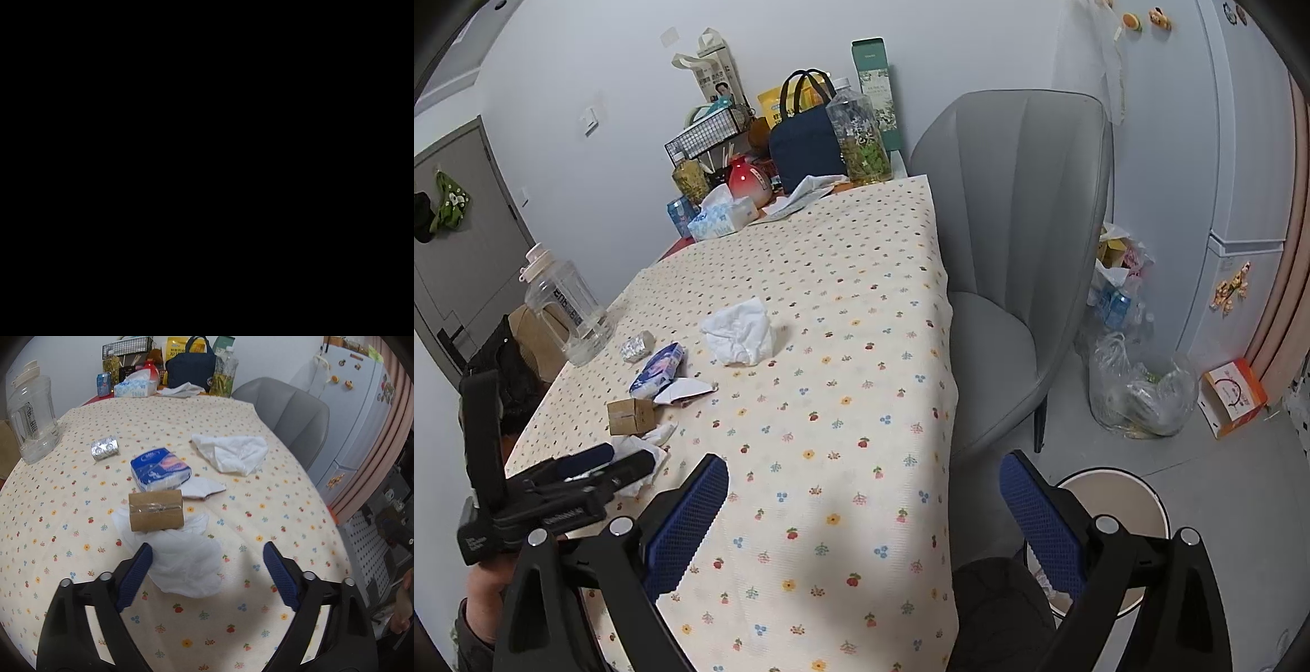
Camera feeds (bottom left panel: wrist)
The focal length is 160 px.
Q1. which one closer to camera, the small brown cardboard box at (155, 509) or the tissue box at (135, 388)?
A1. small brown cardboard box

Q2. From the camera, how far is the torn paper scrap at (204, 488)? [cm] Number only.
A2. 17.1

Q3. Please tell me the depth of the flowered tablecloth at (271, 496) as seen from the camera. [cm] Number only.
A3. 20.5

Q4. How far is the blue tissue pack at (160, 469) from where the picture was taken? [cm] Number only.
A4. 15.9

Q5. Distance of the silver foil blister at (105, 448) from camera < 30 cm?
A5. yes

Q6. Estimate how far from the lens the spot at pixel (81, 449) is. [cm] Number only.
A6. 21.0

